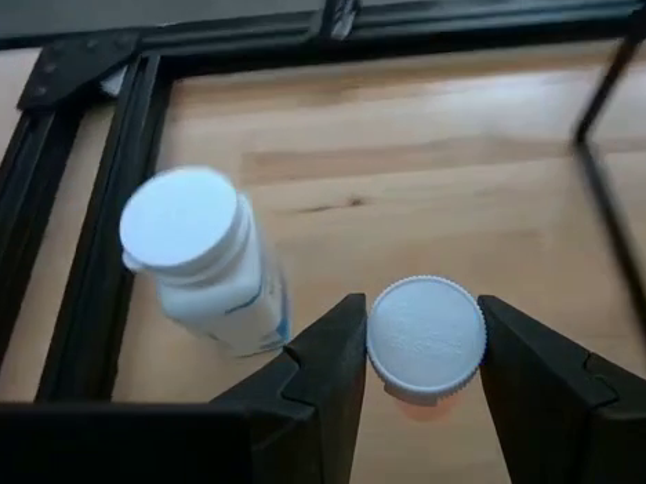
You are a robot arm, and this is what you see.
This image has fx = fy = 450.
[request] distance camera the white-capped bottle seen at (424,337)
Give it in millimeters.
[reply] It's roughly 96 millimeters from the lens.
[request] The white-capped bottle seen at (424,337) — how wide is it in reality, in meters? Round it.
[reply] 0.03 meters or so.
